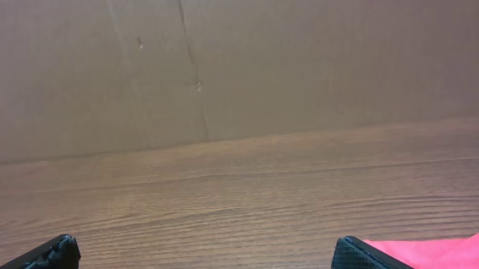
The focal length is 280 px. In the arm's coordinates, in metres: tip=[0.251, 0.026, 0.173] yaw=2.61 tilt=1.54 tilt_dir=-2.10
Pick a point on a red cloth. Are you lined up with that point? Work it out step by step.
Red cloth: pixel (443, 259)
Going straight down, the gripper lands: below the image
Offset right in the image ≈ 0.205 m
Offset up in the image ≈ 0.125 m
Image right, in the arm's axes = (cos(yaw), sin(yaw)) = (cos(2.61), sin(2.61)) = (-0.862, 0.507)
Image up, in the arm's axes = (-sin(yaw), cos(yaw)) = (-0.507, -0.862)
Move = offset right × image right + offset up × image up = 0.205 × (-0.862, 0.507) + 0.125 × (-0.507, -0.862) = (-0.240, -0.004) m
New position = tip + move = (0.251, 0.026) + (-0.240, -0.004) = (0.011, 0.022) m
Length of the move = √((-0.240)² + (-0.004)²) = 0.240 m
Lined up (within 0.02 m)? 0.240 ≥ 0.02, so no
